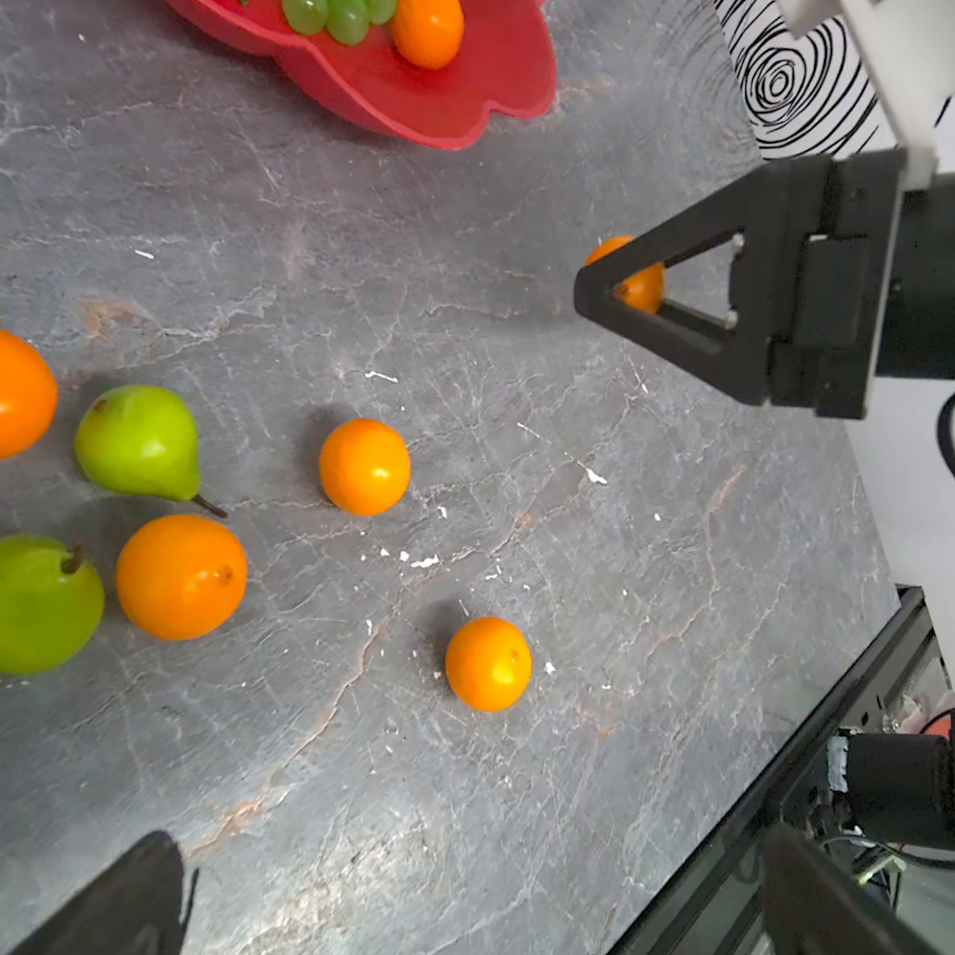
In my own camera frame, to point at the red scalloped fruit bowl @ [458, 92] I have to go up.
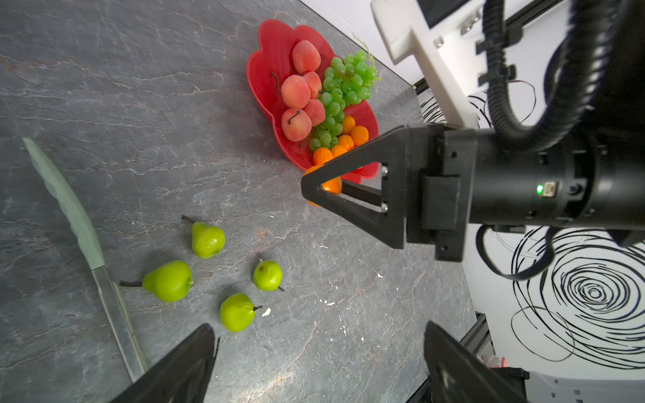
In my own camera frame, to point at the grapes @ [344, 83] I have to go up.
